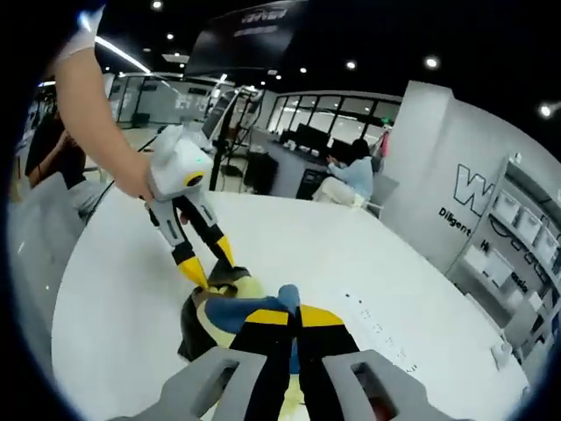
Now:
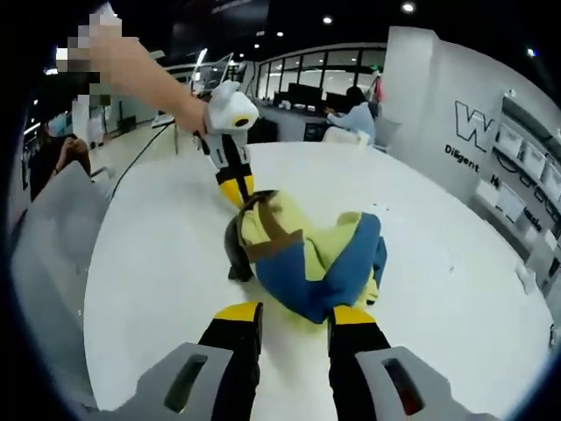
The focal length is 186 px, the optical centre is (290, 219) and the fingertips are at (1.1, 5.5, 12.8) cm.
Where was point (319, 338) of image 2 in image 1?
out of view
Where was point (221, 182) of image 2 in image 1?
[178, 262]
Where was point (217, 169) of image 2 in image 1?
[171, 247]
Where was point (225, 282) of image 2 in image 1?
[173, 355]
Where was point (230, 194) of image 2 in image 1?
[190, 273]
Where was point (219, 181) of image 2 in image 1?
[176, 261]
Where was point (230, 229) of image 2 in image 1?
[186, 309]
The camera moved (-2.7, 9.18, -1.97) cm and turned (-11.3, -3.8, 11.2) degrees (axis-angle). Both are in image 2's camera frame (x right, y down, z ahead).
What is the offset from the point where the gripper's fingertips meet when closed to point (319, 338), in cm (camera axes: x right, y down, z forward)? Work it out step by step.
In image 1: out of view, so can't triangulate
Estimated depth ~ 16.4 cm
Right of the camera ~ 3.0 cm
Down from the camera ~ 12.4 cm
From the fingertips = (right, down, depth) - fingertips = (3.0, 12.4, 16.4) - (1.1, 5.5, 12.8) = (1.9, 6.9, 3.6) cm
If I closed now, would that point be between the fingertips? no
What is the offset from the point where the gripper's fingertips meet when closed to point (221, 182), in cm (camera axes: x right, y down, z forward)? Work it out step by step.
In image 1: (178, 262)
Lens distortion: too large to triangulate
Estimated depth ~ 27.9 cm
Right of the camera ~ -11.1 cm
Down from the camera ~ -5.9 cm
From the fingertips = (right, down, depth) - fingertips = (-11.1, -5.9, 27.9) - (1.1, 5.5, 12.8) = (-12.2, -11.4, 15.1) cm
If I closed now, would that point be between the fingertips? no
